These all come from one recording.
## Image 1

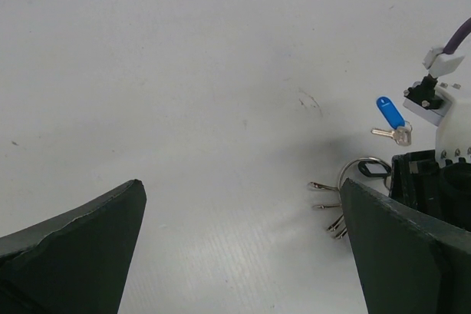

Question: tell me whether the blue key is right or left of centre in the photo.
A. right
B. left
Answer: A

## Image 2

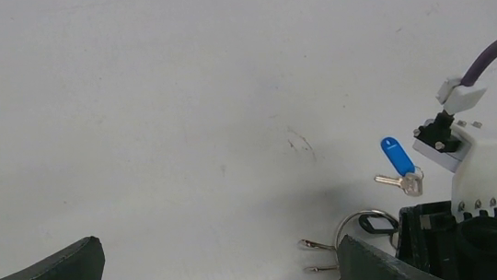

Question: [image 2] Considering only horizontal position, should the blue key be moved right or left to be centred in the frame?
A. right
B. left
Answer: B

